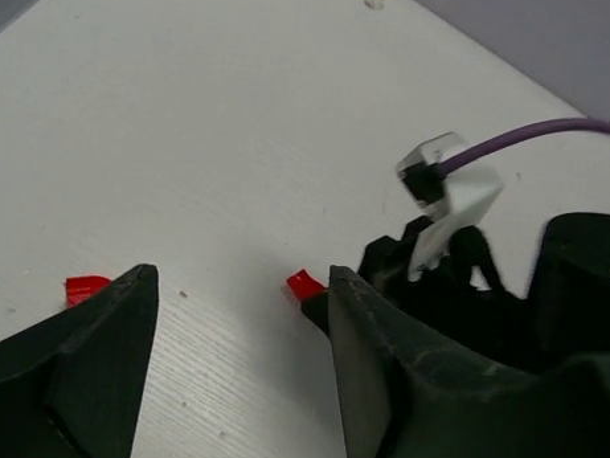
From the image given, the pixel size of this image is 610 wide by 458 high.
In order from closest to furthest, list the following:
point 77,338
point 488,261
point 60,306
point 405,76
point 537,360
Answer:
1. point 77,338
2. point 537,360
3. point 488,261
4. point 60,306
5. point 405,76

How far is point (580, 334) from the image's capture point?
23.7 centimetres

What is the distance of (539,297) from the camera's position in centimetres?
24.8

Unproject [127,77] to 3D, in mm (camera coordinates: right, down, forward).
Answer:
(-159, -136, 451)

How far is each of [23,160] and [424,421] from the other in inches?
15.78

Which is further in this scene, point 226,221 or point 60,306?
point 226,221

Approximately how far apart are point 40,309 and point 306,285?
0.20 m

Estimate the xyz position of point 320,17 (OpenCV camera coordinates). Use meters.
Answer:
(0.018, -0.238, 0.584)

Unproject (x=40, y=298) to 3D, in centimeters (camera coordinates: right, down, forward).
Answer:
(-18.5, 4.9, 34.9)

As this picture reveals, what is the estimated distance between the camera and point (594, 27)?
619mm

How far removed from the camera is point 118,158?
1.365 ft

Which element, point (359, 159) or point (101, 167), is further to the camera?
point (359, 159)

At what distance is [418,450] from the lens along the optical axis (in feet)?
0.22

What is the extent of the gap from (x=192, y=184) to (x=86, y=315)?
1.125ft

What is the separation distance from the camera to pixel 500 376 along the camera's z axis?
0.07m

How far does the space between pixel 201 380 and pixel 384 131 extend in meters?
0.32

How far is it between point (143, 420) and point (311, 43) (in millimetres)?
412

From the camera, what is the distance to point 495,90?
65.2cm

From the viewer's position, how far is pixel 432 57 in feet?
2.07

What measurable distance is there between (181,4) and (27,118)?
0.672 ft

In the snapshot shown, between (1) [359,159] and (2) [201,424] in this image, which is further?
(1) [359,159]

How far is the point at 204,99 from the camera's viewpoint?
18.66 inches

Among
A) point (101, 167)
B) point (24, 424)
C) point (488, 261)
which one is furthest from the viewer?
point (101, 167)
